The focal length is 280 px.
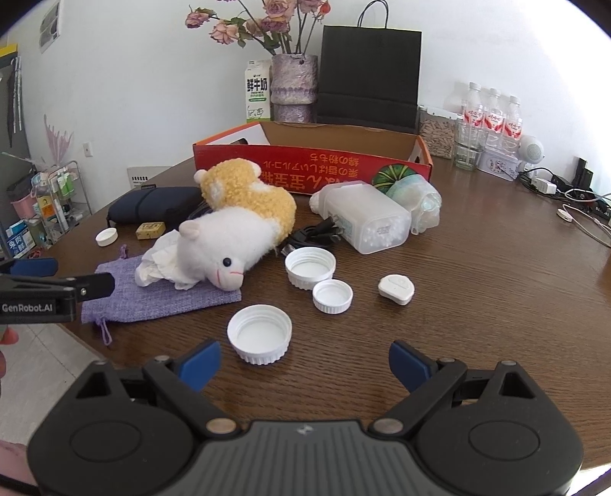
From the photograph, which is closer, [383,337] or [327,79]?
[383,337]

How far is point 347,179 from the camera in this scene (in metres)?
0.336

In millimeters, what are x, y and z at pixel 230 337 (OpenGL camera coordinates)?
(-48, -39, -173)

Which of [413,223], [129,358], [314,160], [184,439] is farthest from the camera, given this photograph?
[314,160]

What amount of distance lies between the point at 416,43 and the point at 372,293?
0.639 metres

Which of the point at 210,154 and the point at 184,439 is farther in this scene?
the point at 210,154

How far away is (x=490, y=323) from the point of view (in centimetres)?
20.1

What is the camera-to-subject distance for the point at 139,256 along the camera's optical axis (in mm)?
262

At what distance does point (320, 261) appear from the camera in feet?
0.787

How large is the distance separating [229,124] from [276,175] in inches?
27.07

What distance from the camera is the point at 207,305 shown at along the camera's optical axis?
21.3cm

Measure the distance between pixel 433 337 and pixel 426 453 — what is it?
0.165 metres

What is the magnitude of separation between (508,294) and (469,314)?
0.216 ft

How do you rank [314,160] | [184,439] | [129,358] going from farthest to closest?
[314,160] → [129,358] → [184,439]

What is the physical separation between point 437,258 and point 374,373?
0.520 feet

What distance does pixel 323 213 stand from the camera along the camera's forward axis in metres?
0.306

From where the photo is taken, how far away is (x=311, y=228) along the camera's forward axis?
11.10 inches

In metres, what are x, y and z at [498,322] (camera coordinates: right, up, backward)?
(0.165, -0.040, -0.201)

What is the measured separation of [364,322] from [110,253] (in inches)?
11.44

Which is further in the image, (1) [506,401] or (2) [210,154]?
(2) [210,154]

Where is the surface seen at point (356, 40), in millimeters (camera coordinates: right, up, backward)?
(125, 587, -521)

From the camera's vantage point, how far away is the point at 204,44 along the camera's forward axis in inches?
27.39

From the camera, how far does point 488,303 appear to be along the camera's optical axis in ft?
0.721
